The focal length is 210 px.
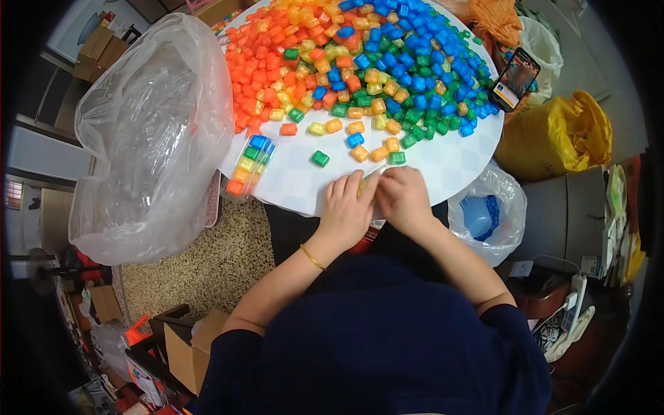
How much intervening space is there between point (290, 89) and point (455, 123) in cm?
33.6

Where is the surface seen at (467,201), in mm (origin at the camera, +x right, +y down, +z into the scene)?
(540, -3, 717)

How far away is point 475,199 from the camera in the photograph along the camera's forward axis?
72.7 centimetres

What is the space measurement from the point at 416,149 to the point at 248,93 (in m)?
0.337

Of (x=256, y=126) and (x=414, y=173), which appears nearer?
(x=414, y=173)

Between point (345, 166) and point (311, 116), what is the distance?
0.406 ft

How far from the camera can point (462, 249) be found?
27.7 centimetres

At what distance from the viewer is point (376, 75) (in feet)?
1.058

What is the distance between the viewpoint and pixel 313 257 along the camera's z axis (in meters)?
0.310

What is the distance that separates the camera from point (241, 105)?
357 mm

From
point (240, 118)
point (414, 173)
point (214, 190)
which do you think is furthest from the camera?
point (214, 190)

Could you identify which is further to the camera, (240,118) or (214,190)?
(214,190)

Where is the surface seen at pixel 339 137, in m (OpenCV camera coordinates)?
(0.015, -0.122, 0.382)

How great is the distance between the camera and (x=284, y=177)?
0.377 m

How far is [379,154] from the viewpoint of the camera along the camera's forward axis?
36.1cm

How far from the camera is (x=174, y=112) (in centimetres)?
41.2

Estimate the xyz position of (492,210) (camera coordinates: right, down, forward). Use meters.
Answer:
(0.730, 0.034, 0.759)

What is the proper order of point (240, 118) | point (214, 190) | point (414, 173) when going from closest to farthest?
point (414, 173) < point (240, 118) < point (214, 190)

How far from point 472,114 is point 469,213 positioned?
1.536ft

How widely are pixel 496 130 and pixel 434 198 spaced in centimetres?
26.6

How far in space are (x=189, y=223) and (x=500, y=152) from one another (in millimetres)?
1341

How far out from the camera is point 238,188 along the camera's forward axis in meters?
0.333
